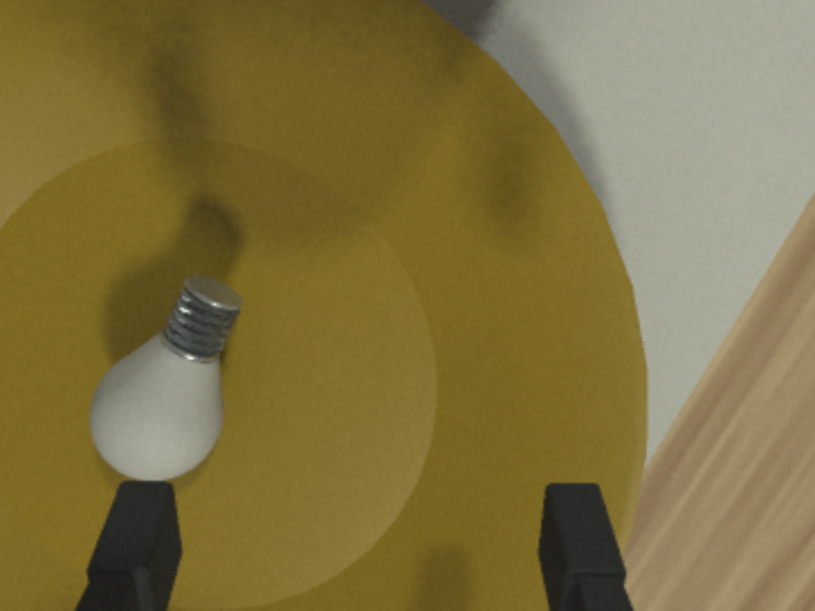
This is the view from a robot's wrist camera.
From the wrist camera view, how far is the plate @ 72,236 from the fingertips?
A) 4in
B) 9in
A
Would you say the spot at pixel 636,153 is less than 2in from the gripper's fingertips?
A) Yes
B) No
B
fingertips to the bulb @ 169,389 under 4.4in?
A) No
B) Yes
B
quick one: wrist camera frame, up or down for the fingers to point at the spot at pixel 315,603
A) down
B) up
A
